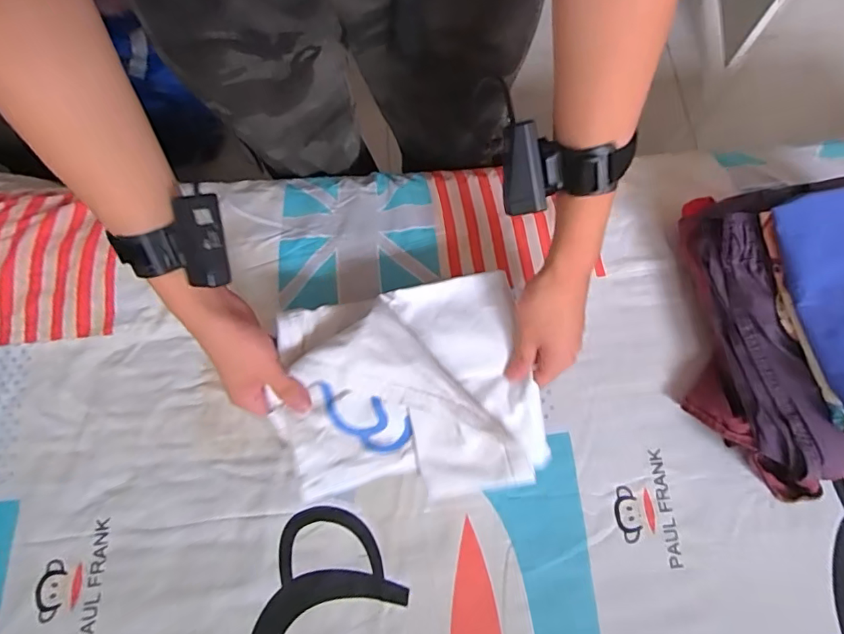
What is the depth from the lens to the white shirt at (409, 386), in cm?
50.3
